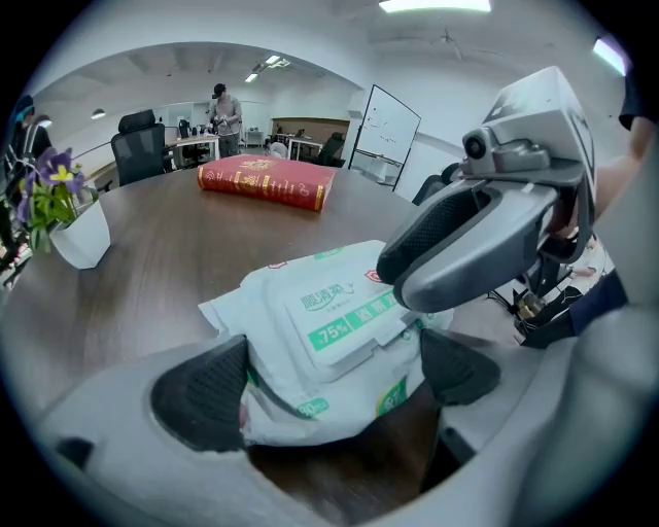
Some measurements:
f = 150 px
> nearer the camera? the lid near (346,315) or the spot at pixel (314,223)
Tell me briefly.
Going with the lid near (346,315).
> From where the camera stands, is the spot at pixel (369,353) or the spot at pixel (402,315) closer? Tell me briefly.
Closer: the spot at pixel (369,353)
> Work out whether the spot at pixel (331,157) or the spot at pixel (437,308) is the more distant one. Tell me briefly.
The spot at pixel (331,157) is deeper.
